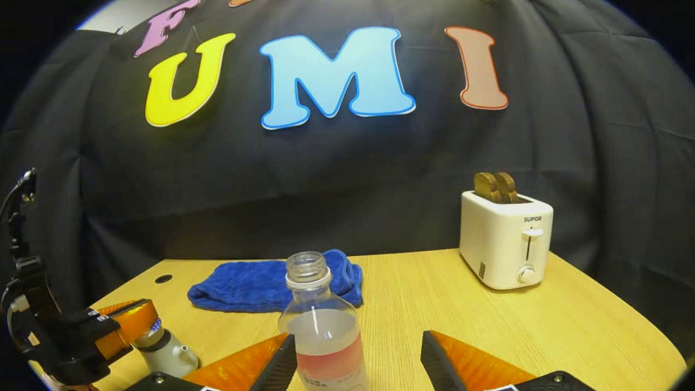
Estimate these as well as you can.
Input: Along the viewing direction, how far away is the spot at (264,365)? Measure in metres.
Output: I'd estimate 0.089 metres.
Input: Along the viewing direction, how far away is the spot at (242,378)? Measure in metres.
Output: I'd estimate 0.074 metres.
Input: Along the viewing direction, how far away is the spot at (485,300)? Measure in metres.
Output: I'd estimate 0.328 metres.
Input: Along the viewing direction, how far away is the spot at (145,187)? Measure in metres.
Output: I'd estimate 0.612 metres.
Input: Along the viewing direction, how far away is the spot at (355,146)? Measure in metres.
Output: I'd estimate 0.582 metres.
